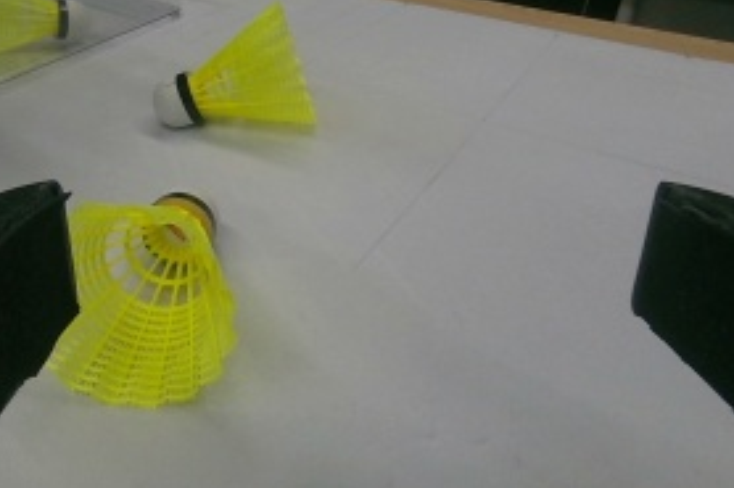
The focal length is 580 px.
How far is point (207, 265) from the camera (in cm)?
18.2
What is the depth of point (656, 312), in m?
0.085
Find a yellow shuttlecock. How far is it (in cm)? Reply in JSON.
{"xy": [246, 85], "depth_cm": 28.4}
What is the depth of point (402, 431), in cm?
16.2
